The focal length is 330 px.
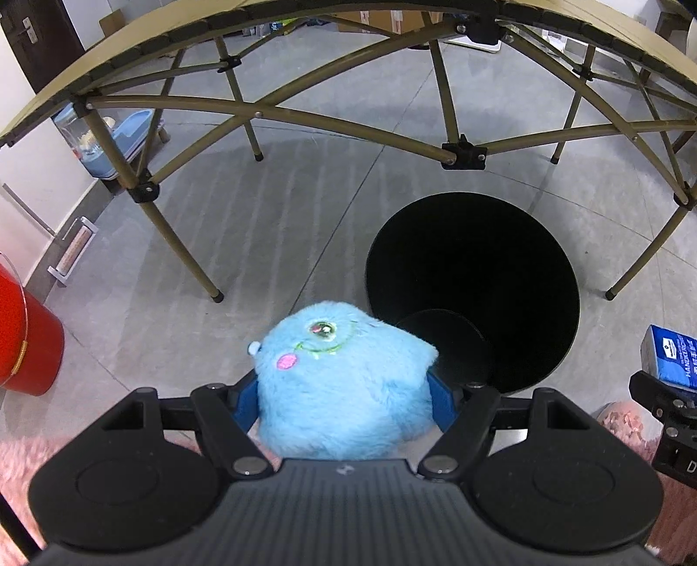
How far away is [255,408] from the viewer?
11.9cm

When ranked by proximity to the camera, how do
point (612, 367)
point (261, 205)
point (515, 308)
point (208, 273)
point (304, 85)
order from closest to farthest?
point (304, 85), point (515, 308), point (612, 367), point (208, 273), point (261, 205)

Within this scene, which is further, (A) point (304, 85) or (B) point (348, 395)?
(A) point (304, 85)

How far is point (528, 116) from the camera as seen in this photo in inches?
33.38

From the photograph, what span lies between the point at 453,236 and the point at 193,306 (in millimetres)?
516

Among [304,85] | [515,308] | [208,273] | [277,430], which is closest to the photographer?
[277,430]

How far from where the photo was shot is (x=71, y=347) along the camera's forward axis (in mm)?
605

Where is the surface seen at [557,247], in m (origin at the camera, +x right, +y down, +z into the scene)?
(0.221, -0.047, 0.291)

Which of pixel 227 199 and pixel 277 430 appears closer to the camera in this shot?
pixel 277 430

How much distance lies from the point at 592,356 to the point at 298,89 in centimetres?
64.5

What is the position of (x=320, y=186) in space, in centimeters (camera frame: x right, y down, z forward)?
(-6.3, -24.7, 74.0)

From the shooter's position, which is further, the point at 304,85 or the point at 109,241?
the point at 109,241

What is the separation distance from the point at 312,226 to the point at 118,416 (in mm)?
638

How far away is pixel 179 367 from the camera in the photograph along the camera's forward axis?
0.561 metres

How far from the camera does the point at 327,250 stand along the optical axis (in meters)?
0.650

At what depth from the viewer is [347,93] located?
37.74 inches

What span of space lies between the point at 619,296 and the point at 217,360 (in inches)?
33.51

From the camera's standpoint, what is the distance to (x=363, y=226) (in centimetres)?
67.1

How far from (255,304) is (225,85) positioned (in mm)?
1112

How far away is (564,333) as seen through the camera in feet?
0.866

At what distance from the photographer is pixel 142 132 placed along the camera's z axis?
84.8 cm

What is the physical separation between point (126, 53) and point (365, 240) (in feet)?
1.790

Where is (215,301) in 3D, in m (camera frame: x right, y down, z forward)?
(-0.263, 0.019, 0.615)
